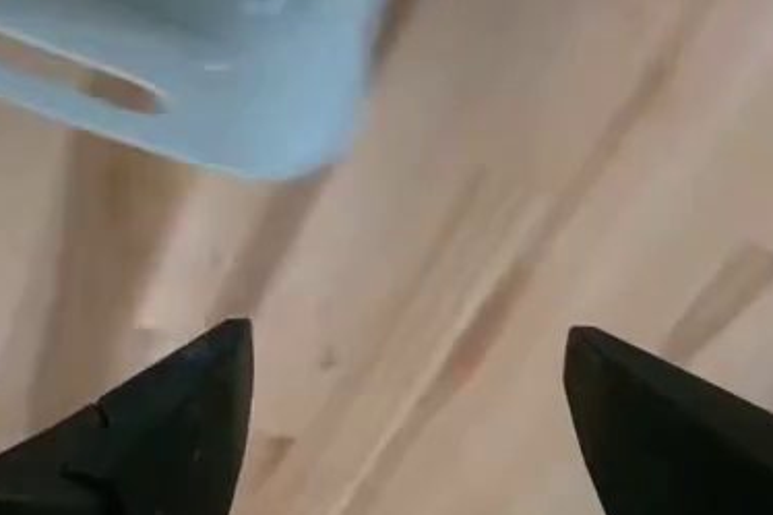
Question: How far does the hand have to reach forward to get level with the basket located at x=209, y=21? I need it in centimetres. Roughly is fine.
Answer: 11 cm

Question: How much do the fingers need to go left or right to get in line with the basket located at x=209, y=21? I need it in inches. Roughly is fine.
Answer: 2 in to the left

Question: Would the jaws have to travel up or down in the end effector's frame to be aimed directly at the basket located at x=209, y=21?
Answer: up

